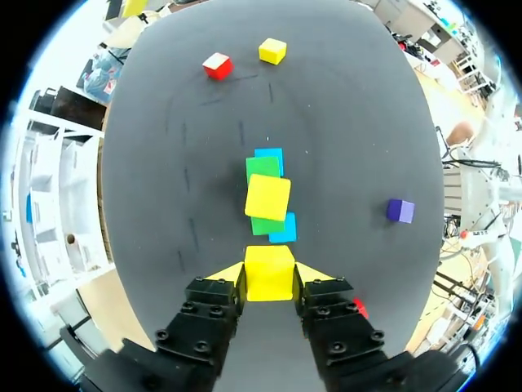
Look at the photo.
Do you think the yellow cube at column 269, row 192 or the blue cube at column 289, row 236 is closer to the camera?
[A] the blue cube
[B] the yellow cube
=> B
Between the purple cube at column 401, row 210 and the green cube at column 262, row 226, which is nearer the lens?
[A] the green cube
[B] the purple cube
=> A
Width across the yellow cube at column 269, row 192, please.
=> 3.0 cm
